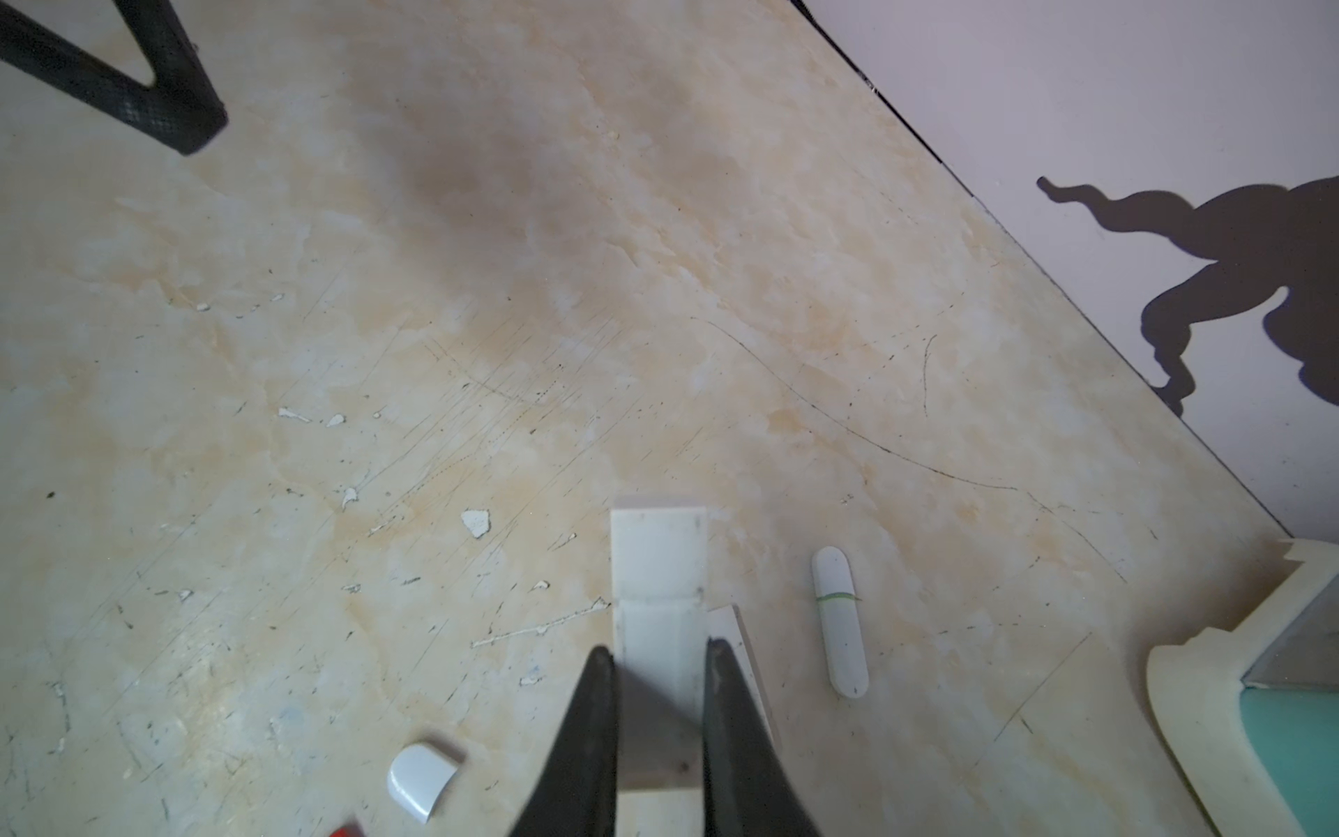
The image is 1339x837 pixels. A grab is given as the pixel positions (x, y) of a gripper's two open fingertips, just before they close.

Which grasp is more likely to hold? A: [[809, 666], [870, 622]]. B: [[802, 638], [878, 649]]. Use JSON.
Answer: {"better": "B", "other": "slips"}

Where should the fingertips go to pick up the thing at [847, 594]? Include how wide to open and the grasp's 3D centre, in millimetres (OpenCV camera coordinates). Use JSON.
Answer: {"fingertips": [[796, 619], [872, 618]], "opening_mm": 39, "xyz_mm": [87, 96, 223]}

